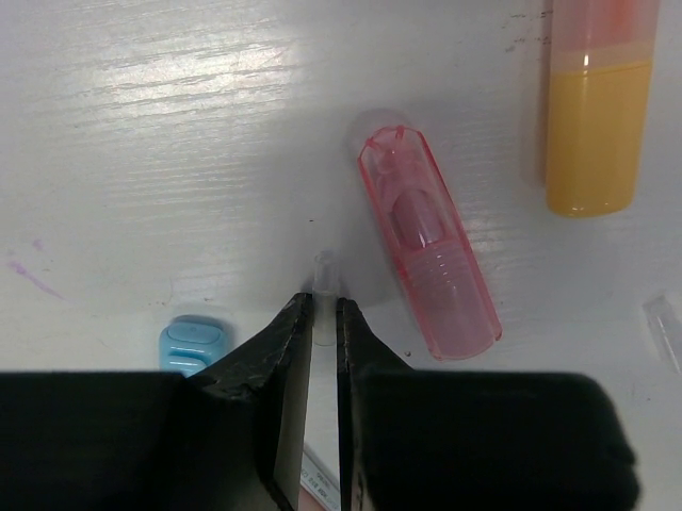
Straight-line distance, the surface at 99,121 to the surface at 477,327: 5 inches.
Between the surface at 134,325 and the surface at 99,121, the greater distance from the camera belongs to the surface at 134,325.
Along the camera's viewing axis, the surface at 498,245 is 6 inches out.
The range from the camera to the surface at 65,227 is 5 inches.
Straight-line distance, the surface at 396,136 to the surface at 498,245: 2 inches.
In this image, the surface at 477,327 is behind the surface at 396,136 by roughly 1 inch.
